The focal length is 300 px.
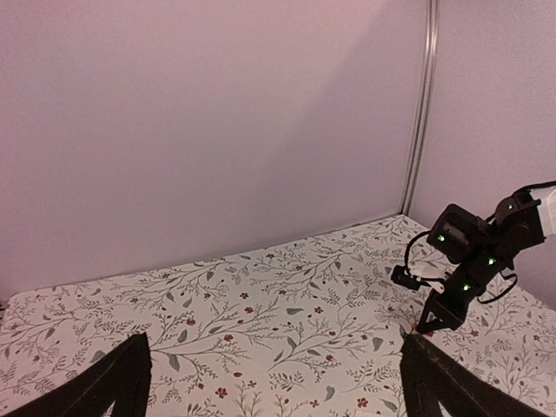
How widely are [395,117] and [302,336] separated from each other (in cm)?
63.5

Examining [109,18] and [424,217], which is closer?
[109,18]

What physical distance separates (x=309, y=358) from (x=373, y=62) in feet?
2.21

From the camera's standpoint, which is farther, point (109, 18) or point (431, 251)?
point (431, 251)

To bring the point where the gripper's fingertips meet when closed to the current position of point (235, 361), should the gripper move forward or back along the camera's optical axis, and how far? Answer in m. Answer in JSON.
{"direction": "forward", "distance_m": 0.310}

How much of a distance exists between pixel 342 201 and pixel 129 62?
2.017 ft

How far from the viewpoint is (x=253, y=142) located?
600 mm

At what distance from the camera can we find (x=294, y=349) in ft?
1.41

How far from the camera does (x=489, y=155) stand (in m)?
0.65

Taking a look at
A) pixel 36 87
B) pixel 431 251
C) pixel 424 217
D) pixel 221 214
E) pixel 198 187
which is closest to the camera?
pixel 36 87

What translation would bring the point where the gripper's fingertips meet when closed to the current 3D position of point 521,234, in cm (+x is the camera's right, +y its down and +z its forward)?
(31.4, -1.4, 19.4)

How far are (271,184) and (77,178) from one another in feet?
1.33

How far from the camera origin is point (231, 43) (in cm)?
49.4

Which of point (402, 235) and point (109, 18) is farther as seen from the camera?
point (402, 235)

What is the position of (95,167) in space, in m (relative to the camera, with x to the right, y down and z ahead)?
(-0.324, -0.067, 0.464)

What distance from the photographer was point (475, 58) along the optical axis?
0.62 m

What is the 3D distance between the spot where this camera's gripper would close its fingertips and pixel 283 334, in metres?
0.40

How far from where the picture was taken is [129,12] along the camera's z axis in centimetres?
38.7

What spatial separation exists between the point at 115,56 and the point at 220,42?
19.0 centimetres

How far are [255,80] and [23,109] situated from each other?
0.44 meters

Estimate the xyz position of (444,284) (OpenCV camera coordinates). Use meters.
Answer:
(0.267, 0.127, 0.406)

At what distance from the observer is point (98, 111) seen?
432mm

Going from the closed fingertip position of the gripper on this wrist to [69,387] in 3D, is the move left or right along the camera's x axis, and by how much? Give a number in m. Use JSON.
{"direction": "left", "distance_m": 0.055}

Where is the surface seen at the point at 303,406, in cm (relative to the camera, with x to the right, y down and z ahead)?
(3.8, 27.3, 33.8)

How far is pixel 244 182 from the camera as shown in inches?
24.65

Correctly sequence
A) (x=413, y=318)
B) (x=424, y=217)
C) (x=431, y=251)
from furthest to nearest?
(x=424, y=217), (x=431, y=251), (x=413, y=318)

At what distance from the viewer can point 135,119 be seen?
1.542 feet
